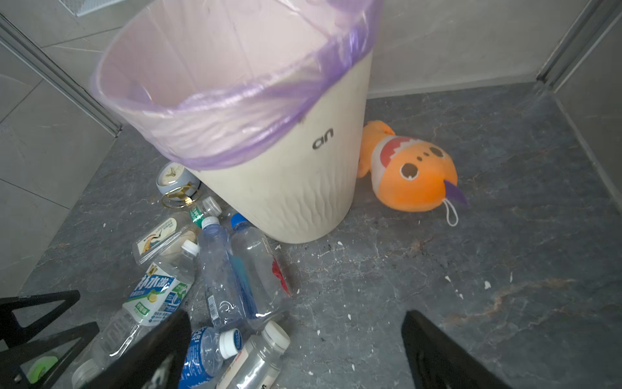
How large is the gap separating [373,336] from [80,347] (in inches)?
14.18

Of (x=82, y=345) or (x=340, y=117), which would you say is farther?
(x=82, y=345)

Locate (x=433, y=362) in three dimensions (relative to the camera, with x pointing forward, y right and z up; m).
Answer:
(0.081, 0.051, -0.059)

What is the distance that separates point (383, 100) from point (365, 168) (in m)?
0.22

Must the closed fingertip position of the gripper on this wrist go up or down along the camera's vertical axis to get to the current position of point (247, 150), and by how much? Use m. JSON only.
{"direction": "up", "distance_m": 0.081}

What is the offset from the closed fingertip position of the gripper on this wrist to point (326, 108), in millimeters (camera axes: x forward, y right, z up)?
(67, 22, 110)

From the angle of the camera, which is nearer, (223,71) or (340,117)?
(340,117)

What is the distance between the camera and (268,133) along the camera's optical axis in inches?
6.00

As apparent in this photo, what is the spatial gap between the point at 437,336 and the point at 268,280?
263 millimetres

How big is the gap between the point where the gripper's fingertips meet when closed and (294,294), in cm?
27.9

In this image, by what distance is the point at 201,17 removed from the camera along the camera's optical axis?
0.940 ft

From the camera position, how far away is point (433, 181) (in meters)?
0.29

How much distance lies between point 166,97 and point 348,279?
351 mm

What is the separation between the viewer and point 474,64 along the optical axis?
0.46m

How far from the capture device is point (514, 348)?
0.875ft

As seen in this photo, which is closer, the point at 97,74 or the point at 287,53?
the point at 97,74

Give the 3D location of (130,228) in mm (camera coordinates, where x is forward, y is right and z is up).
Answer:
(503, -384, -72)

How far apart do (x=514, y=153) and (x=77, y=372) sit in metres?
0.78

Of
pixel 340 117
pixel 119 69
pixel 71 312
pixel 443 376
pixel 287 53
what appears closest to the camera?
pixel 443 376

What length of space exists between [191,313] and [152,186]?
0.33 metres

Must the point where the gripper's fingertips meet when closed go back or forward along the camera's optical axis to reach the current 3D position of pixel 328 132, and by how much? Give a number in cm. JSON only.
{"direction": "forward", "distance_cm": 9.0}

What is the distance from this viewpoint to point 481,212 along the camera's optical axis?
34.7cm

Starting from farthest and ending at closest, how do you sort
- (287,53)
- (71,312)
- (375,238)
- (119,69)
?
(71,312), (375,238), (287,53), (119,69)

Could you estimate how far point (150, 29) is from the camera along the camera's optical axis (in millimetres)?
252

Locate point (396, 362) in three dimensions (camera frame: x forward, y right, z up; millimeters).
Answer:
(286, 131, -207)

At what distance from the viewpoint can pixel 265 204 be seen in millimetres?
244

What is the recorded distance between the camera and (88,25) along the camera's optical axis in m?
0.50
